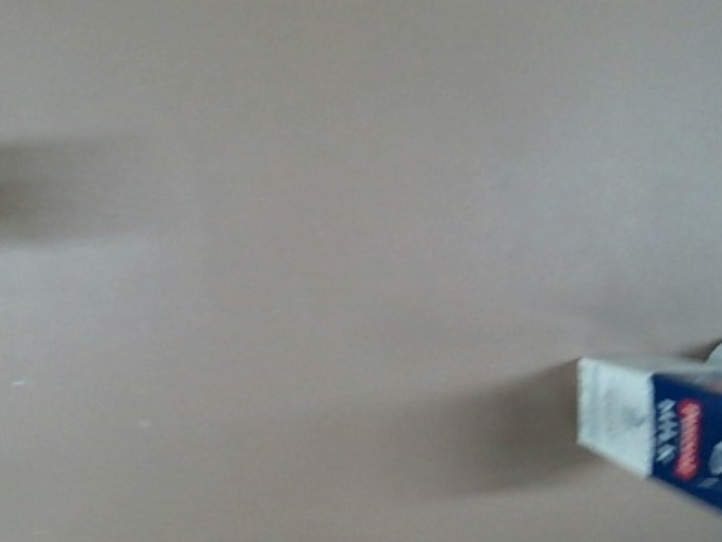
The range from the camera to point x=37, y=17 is 537 millimetres.
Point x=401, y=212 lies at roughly 569 millimetres from the camera.
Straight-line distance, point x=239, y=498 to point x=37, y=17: 397 millimetres.
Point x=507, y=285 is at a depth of 579 millimetres.
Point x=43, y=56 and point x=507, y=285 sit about 397 millimetres from each other.
